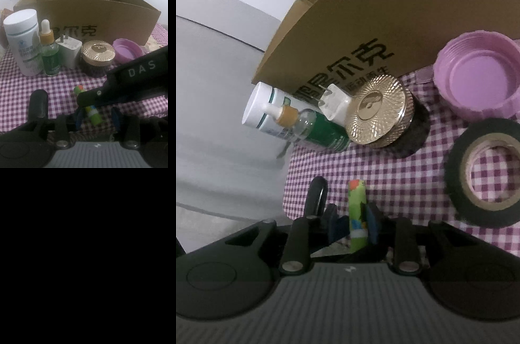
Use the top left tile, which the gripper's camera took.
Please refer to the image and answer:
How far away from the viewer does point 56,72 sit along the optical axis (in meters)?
0.201

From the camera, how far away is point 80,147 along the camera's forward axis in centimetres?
5.8

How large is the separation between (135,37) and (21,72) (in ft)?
0.870

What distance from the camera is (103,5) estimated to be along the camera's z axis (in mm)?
178

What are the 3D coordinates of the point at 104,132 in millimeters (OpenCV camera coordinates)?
(30, 74, 167)

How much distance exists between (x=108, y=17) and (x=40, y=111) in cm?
20.4

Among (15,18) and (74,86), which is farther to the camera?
(74,86)

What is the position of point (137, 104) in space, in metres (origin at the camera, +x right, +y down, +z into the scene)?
(0.089, 0.036, 0.183)

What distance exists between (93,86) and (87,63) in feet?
0.132

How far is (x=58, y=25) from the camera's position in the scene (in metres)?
0.197

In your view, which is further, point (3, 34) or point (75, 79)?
point (3, 34)

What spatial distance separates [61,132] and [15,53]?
144 mm

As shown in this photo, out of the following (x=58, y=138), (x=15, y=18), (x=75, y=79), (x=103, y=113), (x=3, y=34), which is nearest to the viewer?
(x=58, y=138)

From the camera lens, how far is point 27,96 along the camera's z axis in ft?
0.593

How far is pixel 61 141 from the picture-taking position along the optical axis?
0.211 ft

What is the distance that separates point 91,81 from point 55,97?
0.068m

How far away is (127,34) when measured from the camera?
0.804 feet

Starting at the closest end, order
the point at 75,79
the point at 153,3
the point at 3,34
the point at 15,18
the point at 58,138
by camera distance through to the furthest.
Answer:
the point at 58,138, the point at 15,18, the point at 75,79, the point at 3,34, the point at 153,3

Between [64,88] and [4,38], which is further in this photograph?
[4,38]

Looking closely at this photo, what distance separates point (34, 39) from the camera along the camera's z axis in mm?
152

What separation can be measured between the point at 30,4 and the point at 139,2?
0.930 ft

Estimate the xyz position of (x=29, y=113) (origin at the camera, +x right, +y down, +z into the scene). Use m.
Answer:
(-0.080, 0.043, 0.155)

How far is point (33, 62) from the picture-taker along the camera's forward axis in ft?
0.588
